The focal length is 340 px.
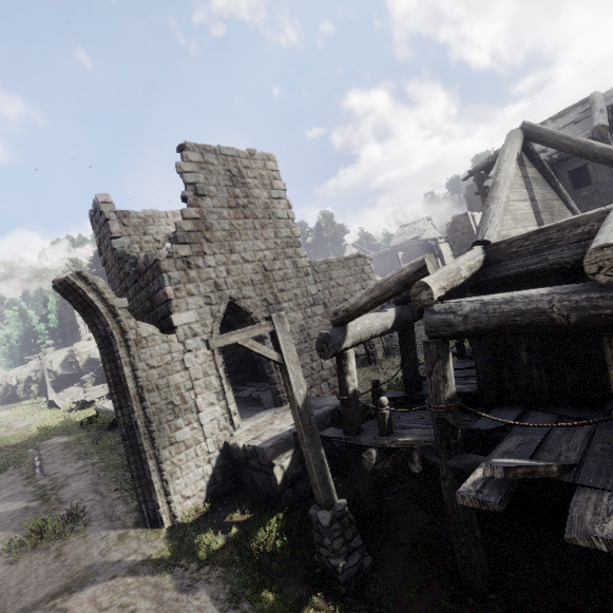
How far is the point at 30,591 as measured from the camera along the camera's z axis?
7.19 meters

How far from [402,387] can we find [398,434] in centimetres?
734

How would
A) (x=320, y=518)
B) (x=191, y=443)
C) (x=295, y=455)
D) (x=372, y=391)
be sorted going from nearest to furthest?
(x=320, y=518)
(x=372, y=391)
(x=295, y=455)
(x=191, y=443)

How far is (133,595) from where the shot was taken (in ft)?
21.4

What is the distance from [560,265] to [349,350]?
3962 millimetres

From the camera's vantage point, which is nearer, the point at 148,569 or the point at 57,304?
the point at 148,569

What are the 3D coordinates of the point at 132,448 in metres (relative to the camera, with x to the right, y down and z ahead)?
(-4.48, 3.64, 8.63)

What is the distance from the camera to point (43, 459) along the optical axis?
1536 centimetres

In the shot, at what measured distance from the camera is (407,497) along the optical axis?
308 inches

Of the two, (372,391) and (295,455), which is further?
(295,455)

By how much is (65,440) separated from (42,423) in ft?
20.3

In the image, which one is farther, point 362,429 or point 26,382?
point 26,382

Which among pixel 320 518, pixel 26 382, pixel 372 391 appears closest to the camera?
pixel 320 518

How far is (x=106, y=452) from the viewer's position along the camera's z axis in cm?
1479

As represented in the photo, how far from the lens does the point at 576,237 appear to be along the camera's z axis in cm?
553

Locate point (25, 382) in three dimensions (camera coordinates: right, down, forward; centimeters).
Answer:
(-3248, 873, 3837)

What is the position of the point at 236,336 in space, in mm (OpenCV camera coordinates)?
(-1199, 496, 5735)

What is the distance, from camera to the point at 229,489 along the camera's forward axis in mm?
9544

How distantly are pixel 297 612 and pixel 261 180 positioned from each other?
12675 mm

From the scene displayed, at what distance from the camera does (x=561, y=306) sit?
12.9 feet

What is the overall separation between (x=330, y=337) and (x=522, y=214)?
21.3 ft

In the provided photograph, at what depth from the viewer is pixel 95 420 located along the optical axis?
1944 cm

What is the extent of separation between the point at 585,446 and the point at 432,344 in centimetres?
229
